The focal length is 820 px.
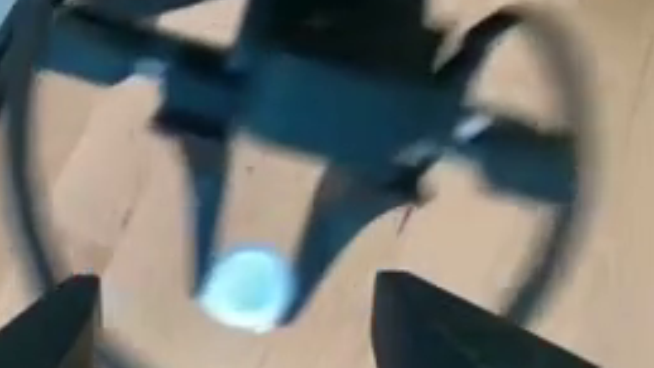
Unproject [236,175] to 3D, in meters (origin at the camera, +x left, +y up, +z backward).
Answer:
(0.052, 0.005, -0.457)

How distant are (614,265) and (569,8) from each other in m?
0.16

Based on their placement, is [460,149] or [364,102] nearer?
[364,102]

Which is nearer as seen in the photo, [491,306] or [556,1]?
[491,306]

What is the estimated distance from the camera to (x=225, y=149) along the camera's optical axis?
11.01 inches

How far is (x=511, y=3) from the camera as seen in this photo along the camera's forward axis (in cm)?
51.7

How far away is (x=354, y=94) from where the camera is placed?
22.0cm

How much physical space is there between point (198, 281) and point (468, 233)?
0.643 ft

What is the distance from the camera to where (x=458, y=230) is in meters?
0.46

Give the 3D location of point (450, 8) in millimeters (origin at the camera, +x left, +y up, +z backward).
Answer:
(-72, 106, -512)

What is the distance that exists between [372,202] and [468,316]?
19.4 centimetres

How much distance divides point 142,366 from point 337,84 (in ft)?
0.82

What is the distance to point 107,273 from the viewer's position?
0.43 metres

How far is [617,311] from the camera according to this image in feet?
1.49

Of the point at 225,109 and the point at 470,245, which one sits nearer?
the point at 225,109

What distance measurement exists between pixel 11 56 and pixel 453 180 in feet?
0.88

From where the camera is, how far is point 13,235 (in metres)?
0.43

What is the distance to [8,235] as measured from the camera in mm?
430

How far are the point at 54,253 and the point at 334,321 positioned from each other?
0.15 metres

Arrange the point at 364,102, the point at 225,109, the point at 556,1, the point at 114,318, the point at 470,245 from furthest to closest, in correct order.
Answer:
the point at 556,1 → the point at 470,245 → the point at 114,318 → the point at 225,109 → the point at 364,102

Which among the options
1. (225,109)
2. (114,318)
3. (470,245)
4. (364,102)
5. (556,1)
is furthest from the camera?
(556,1)

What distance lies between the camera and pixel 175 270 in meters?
0.43

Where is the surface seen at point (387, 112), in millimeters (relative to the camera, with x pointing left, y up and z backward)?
(-15, 19, -223)
